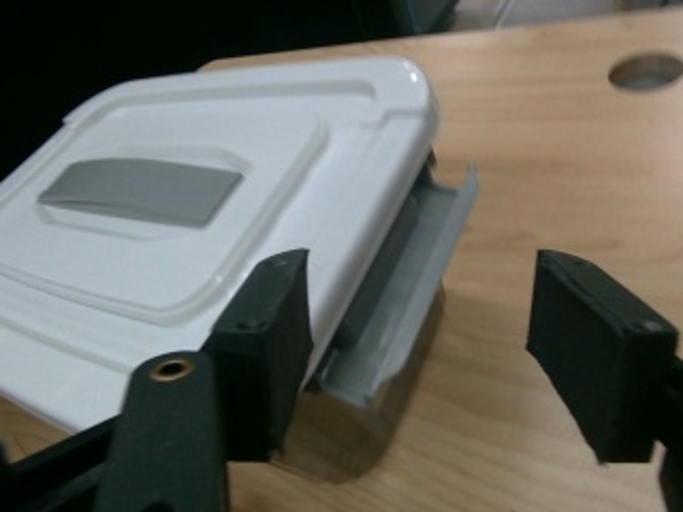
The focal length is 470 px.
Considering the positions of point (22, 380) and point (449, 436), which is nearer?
point (22, 380)

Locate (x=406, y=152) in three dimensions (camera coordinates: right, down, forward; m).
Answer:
(0.023, -0.037, 0.163)

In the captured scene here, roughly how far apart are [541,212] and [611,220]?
40mm

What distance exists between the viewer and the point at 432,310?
0.26 metres

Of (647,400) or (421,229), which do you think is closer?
(647,400)

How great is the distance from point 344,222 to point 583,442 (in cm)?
14.2

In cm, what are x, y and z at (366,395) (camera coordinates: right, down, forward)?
(0.7, 4.0, 13.4)

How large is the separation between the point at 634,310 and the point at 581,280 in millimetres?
12

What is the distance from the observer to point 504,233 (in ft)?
0.91

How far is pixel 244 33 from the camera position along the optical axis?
3.938 ft

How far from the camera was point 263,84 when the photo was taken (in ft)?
0.75

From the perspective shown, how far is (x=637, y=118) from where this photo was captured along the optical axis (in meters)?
0.29

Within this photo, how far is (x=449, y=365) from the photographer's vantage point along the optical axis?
23.9 cm

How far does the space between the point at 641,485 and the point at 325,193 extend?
0.17 m

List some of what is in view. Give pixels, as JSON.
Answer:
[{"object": "lid", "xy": [197, 214]}]

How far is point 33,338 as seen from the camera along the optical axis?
182 millimetres

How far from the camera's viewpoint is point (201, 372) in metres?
0.07

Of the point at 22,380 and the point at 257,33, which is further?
the point at 257,33
